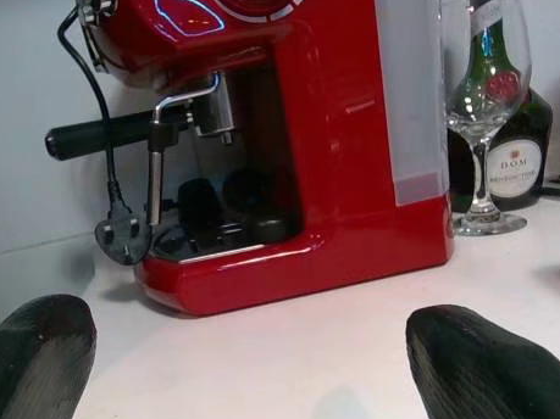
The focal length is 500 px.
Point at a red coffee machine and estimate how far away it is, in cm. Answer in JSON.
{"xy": [314, 71], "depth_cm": 33.4}
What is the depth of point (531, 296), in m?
0.29
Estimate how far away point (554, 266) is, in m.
0.33
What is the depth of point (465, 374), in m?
0.08
